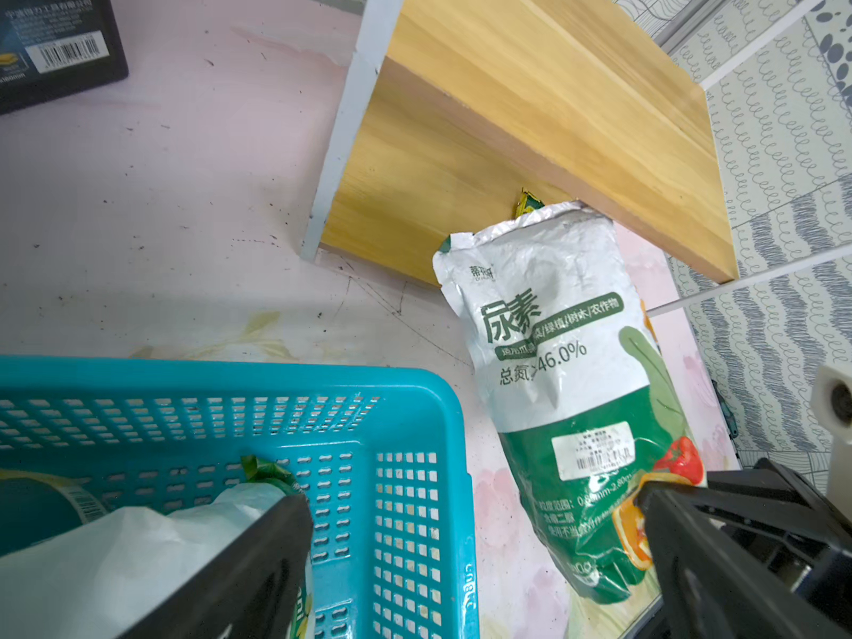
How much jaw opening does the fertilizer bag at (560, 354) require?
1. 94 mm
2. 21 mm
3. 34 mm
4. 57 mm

1.

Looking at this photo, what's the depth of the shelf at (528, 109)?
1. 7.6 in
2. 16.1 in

1.

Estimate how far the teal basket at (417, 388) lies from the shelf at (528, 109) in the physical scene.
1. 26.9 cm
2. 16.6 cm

2.

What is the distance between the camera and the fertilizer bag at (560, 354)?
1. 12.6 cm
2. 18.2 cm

2.

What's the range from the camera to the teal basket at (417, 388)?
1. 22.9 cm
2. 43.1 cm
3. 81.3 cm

1.

